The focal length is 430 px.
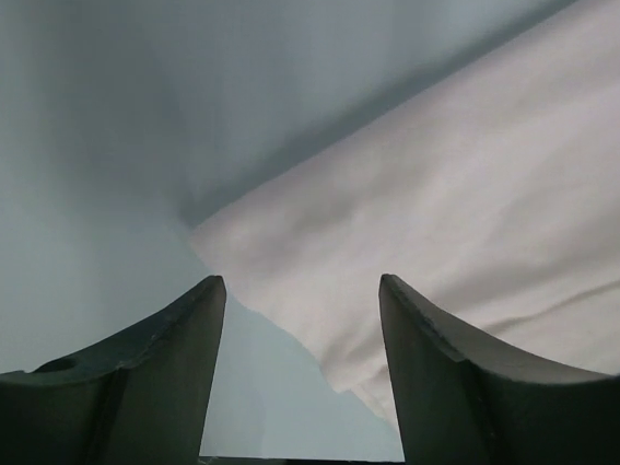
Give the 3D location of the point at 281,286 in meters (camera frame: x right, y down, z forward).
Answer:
(-0.013, 0.023, 0.190)

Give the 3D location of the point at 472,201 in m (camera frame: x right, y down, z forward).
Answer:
(0.063, -0.012, 0.167)

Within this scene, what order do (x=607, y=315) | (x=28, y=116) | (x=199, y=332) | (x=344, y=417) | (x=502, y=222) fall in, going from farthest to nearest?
(x=344, y=417) > (x=607, y=315) > (x=502, y=222) > (x=28, y=116) > (x=199, y=332)

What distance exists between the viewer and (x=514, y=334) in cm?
21.6

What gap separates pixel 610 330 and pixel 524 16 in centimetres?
16.9

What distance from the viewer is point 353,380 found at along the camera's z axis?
234mm

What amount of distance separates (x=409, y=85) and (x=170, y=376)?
0.113m

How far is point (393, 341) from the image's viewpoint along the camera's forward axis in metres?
0.140

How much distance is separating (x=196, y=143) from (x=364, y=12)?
7.1 cm

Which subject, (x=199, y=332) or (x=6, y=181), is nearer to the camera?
(x=199, y=332)

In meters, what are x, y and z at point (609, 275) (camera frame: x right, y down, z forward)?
(0.135, 0.019, 0.193)

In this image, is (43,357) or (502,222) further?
(43,357)

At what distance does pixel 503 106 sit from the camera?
0.476 ft

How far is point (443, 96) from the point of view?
5.65 inches

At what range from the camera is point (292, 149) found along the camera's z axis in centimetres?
15.4

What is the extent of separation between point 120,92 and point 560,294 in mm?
204

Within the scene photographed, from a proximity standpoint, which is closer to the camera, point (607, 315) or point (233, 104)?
point (233, 104)

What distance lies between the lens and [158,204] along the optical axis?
16.8cm

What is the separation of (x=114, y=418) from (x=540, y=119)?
154 mm

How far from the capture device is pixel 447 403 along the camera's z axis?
0.085m

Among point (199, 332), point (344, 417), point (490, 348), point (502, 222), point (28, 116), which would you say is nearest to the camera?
point (490, 348)

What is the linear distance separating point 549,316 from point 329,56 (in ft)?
0.542

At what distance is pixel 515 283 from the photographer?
0.638ft
